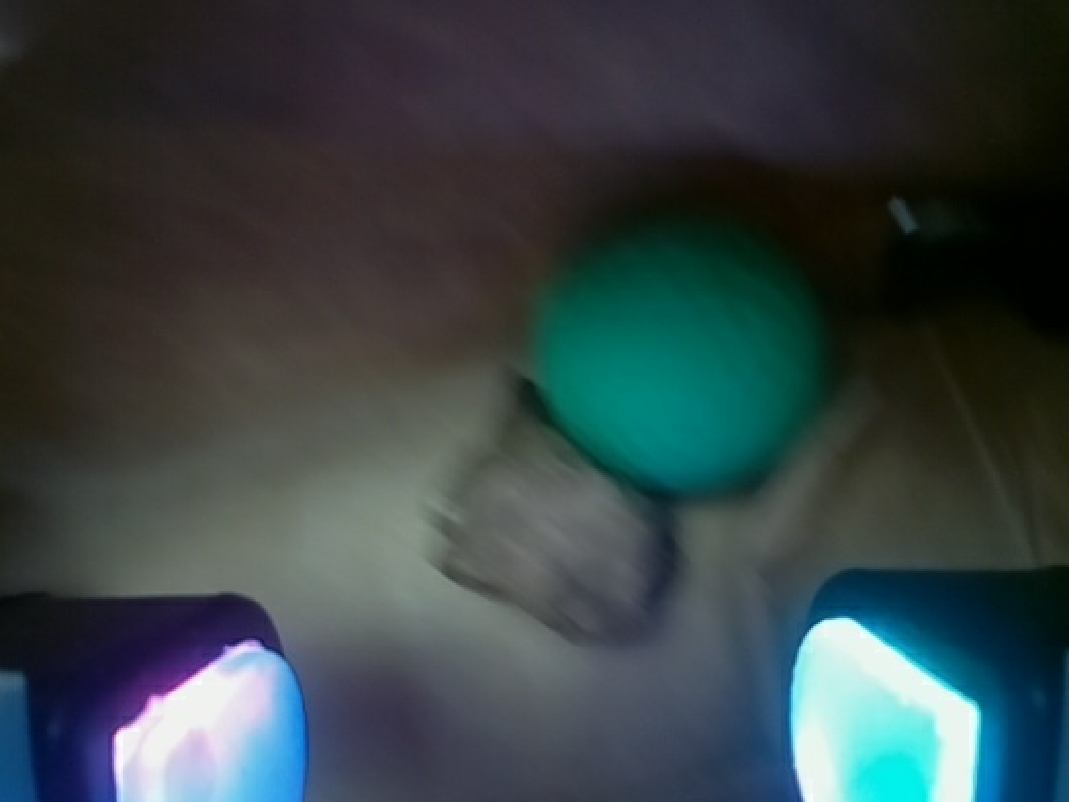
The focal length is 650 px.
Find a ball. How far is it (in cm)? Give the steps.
Position in the image: (684, 335)
Edge pixels: (583, 251), (784, 452)
Apparent size = sqrt((784 - 583)^2 + (452 - 251)^2) = 284 px
Physical size: about 4.0 cm
Distance = focal length * physical size / apparent size = 650 * 4.0 / 284 = 9.2 cm
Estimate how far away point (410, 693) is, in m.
0.102
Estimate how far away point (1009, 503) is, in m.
0.098
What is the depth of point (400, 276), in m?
0.105
